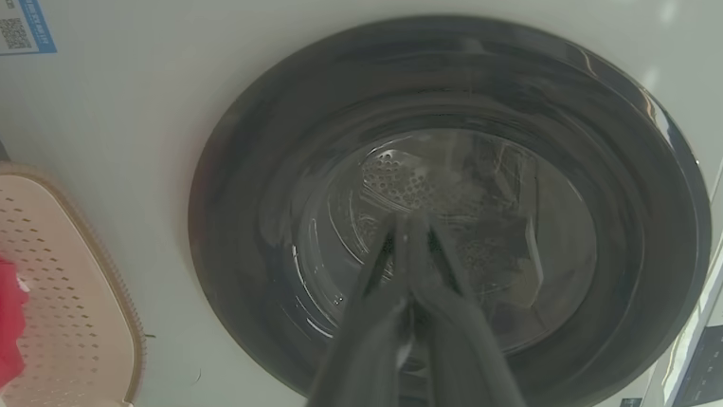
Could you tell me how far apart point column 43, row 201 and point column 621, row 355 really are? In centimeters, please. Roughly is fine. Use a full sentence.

Point column 43, row 201 and point column 621, row 355 sit about 56 cm from each other.

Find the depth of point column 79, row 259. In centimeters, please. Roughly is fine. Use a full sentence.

Point column 79, row 259 has a depth from the camera of 49 cm.

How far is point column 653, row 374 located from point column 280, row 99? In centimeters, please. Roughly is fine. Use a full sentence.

The direct distance between point column 653, row 374 and point column 280, row 99 works out to 52 cm.

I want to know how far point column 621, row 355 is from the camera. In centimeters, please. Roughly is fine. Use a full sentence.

The distance from the camera to point column 621, row 355 is 44 cm.

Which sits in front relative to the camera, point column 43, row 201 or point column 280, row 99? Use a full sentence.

Of point column 43, row 201 and point column 280, row 99, the one in front from the camera's view is point column 280, row 99.

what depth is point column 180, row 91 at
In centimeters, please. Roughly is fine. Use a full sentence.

Point column 180, row 91 lies at roughly 43 cm from the camera.

